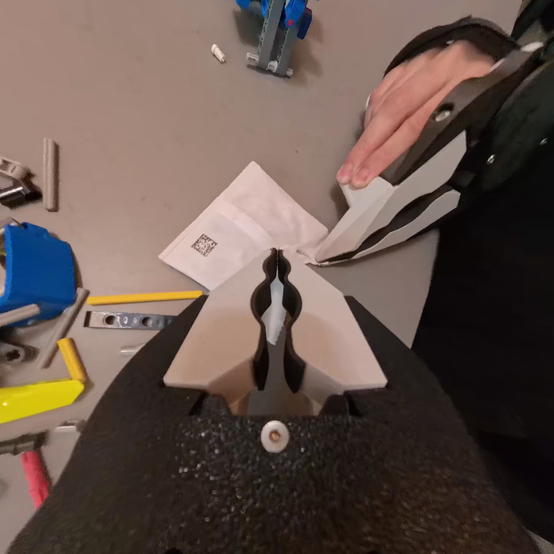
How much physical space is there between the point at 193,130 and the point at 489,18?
51.1cm

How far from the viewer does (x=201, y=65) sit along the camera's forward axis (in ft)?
0.55

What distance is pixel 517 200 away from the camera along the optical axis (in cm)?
17.0

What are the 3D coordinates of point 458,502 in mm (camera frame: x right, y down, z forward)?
(32, 40, 41)

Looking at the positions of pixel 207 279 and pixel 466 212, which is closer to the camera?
pixel 207 279

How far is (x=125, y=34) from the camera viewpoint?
5.96 inches

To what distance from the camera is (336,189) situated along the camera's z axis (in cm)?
19.1

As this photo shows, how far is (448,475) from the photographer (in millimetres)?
45

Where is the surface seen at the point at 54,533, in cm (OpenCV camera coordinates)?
(-3.8, 4.4, 4.0)

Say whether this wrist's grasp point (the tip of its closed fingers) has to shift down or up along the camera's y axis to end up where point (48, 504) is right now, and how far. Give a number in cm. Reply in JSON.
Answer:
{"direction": "down", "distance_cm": 5.7}

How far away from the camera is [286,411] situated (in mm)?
146

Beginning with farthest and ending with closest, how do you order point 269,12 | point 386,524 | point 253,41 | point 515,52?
point 253,41 → point 269,12 → point 515,52 → point 386,524

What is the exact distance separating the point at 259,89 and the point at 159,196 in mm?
121

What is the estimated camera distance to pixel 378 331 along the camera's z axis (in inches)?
3.17

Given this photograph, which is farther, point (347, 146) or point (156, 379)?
point (347, 146)

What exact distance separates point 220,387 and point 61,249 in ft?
0.37

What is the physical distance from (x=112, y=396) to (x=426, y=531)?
0.07 meters

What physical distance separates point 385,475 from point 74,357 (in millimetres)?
137

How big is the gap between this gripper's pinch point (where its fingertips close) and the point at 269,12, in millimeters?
164

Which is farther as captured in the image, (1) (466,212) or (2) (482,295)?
(1) (466,212)

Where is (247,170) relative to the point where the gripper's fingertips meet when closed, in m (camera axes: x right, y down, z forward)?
(-0.021, -0.062, 0.013)

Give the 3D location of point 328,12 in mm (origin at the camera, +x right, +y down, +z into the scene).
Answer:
(50, -256, 225)

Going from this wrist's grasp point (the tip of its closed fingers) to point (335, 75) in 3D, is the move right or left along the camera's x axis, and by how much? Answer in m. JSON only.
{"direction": "right", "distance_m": 0.053}

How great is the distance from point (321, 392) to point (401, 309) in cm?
15.3

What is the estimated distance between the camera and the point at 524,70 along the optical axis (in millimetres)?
105

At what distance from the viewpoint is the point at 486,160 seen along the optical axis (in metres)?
0.13

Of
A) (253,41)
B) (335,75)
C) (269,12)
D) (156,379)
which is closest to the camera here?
(156,379)
